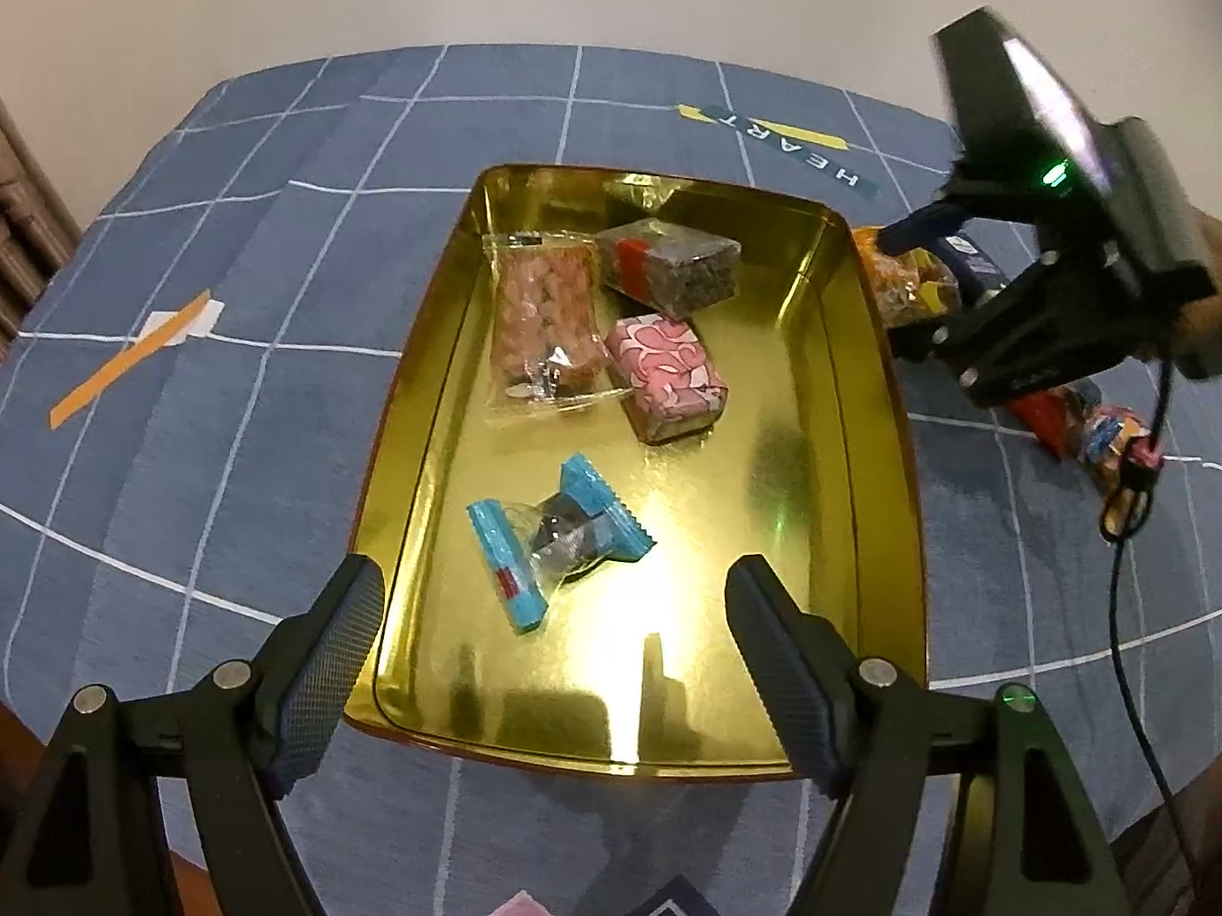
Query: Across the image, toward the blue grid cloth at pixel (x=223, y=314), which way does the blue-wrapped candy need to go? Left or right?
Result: Left.
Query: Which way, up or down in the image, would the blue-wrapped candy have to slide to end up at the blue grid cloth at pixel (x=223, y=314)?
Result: Up.
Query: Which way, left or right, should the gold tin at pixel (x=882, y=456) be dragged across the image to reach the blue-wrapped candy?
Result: Left.
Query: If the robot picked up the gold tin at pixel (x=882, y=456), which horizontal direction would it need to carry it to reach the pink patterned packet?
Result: Left.
